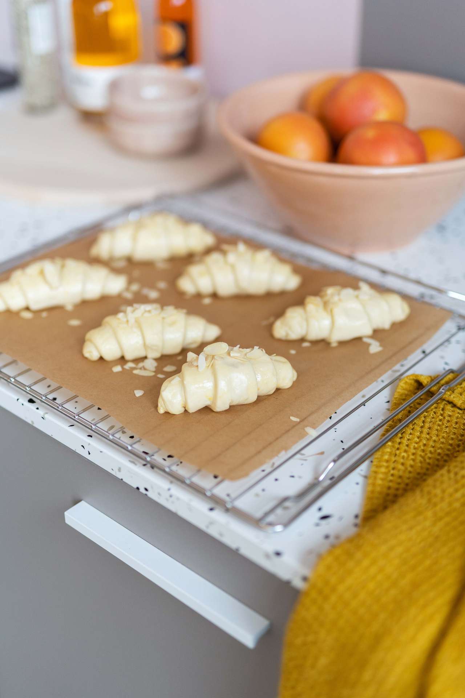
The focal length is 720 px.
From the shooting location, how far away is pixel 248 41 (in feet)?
4.48

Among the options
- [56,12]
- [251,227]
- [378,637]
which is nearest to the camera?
[378,637]

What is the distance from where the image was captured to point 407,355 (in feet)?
2.58

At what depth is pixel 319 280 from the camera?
92 cm

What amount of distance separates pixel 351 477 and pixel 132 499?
20 cm

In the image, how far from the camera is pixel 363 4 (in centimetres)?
117

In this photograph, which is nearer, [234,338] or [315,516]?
[315,516]

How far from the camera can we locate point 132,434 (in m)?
0.68

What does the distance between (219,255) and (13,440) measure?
34cm

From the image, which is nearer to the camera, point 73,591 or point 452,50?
point 73,591

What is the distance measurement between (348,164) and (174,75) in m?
0.52

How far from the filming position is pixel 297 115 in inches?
39.1

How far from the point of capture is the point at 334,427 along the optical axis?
685 millimetres

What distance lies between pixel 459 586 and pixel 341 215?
547 mm

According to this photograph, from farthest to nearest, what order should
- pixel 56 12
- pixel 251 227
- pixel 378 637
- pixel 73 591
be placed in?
pixel 56 12 > pixel 251 227 > pixel 73 591 > pixel 378 637

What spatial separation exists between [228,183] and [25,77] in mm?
530

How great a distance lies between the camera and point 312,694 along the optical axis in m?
0.52

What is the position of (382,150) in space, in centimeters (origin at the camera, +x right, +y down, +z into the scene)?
(19, -25, 89)

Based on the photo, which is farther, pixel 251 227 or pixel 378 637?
pixel 251 227

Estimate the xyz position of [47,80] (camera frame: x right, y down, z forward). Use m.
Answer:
(-0.38, -0.55, 1.47)

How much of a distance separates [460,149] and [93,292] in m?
0.53

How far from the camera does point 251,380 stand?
0.69 meters

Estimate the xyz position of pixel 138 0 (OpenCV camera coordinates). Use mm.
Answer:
(-194, -722, 1487)
